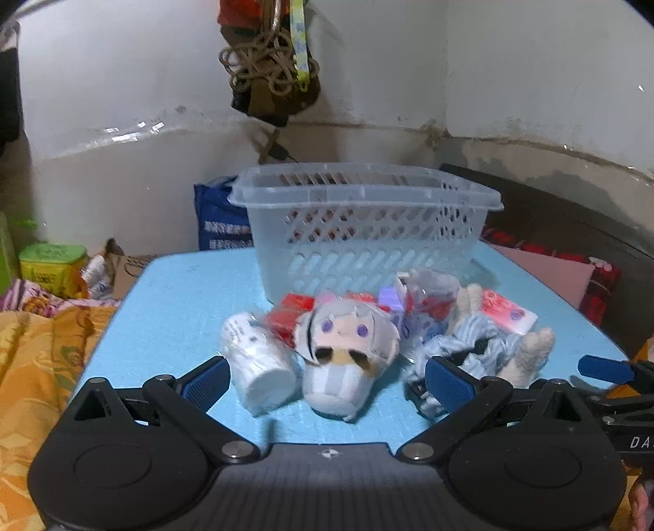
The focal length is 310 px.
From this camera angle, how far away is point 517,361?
0.615 ft

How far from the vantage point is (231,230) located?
3.147 ft

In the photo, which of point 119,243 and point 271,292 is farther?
point 119,243

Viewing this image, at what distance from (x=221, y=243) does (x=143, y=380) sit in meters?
0.823

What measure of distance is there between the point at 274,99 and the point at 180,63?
16.56 inches

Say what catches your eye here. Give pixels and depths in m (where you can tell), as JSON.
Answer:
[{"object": "blue bag", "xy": [217, 221], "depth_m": 0.938}, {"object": "clear plastic basket", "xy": [368, 229]}, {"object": "grey-haired plush doll", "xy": [348, 355], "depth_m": 0.192}, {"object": "yellow-green tub", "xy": [53, 266]}, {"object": "white tissue roll", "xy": [258, 364], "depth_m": 0.186}, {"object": "blue table", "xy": [172, 302], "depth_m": 0.312}]

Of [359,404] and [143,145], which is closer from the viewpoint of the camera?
[359,404]

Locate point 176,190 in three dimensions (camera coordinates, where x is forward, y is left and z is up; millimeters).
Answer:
(942, 545, 370)

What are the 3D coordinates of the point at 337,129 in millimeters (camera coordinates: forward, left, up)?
(1097, -32, 660)

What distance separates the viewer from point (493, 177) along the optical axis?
106.3 cm

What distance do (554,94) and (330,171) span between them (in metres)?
1.082

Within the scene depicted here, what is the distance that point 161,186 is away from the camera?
0.911 metres

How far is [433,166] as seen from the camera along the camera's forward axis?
1.355 metres

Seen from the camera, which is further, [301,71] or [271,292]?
[301,71]

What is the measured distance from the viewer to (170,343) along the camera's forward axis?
0.252 metres

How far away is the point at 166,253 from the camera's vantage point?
40.23 inches

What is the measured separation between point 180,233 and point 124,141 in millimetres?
414

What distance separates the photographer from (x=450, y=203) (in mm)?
273
